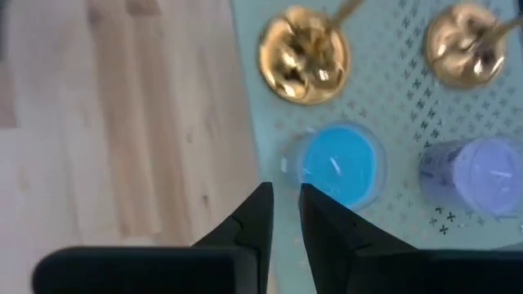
**How much approach distance remains between the fingertips and the squat blue cylinder at (339, 167)? (in m) Answer in a sentence.**
Along the tool axis, the squat blue cylinder at (339, 167) sits beyond the tool tip by 0.040 metres.

**How would you describe where the gold bases at (304, 53) is, relative to the fingers, on all three gripper axes? (in m) Answer in a sentence.**
Seen from the gripper's frame, the fingertips reach the gold bases at (304, 53) by moving 0.016 metres to the right, 0.053 metres up and 0.090 metres forward.

**Sideways move to line up with the squat blue cylinder at (339, 167), please. (in m) Answer in a sentence.**
In the left-right direction, the squat blue cylinder at (339, 167) is displaced from the claw by 0.032 metres to the right.

